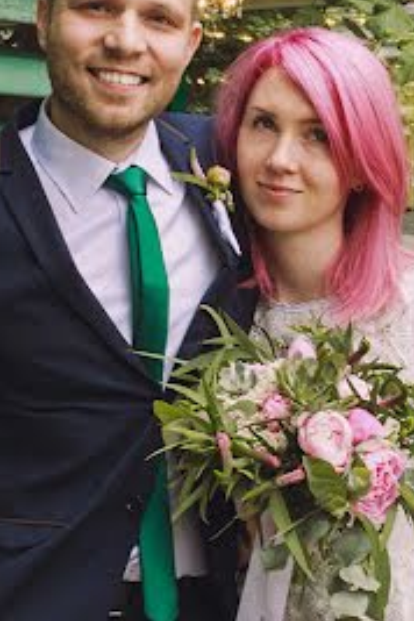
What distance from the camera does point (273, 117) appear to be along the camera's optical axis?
250 cm

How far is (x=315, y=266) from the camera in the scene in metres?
2.55

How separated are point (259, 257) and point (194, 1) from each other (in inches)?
13.9

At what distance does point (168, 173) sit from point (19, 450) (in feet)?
1.43

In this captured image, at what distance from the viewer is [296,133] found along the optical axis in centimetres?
248

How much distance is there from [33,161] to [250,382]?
45cm

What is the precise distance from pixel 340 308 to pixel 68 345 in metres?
0.40

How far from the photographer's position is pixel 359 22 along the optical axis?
12.4ft

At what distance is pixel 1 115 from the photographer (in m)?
3.83

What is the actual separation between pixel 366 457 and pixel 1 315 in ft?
1.62

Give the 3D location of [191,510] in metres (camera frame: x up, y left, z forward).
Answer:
(-0.26, 0.02, 2.41)

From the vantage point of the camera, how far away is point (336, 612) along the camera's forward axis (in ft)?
7.32

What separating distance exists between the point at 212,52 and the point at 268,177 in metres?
2.26

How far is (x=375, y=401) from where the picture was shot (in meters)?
2.28

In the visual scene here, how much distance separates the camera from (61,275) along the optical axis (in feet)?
7.68

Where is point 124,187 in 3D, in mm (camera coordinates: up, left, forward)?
(158, 106, 2424)

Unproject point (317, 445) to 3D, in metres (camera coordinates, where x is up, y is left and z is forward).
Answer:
(-0.15, -0.13, 2.14)

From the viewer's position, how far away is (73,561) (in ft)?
7.61
